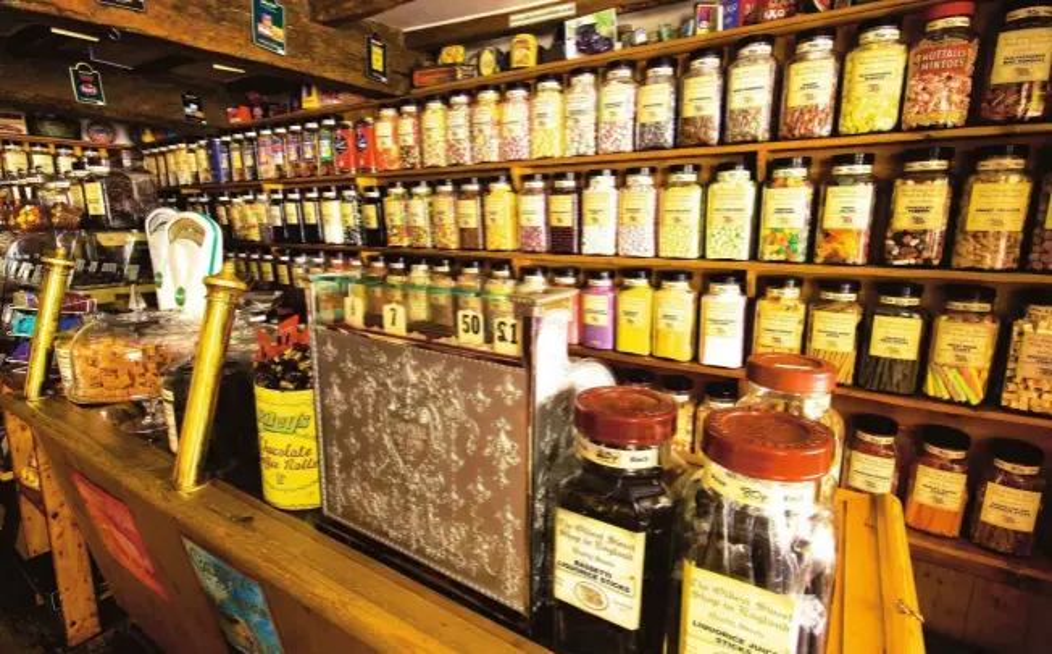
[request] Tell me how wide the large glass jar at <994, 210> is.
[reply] 13.9 cm
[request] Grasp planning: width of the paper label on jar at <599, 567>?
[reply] Best guess: 10.1 cm.
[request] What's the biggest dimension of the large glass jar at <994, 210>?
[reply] It comes to about 26.3 cm.
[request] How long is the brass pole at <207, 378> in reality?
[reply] 32.4 cm.
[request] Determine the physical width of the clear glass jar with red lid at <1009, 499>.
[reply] It's about 14.3 cm across.
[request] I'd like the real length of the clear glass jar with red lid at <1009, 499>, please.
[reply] 24.9 cm, roughly.
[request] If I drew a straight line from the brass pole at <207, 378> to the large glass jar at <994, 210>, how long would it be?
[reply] I get 151.3 cm.
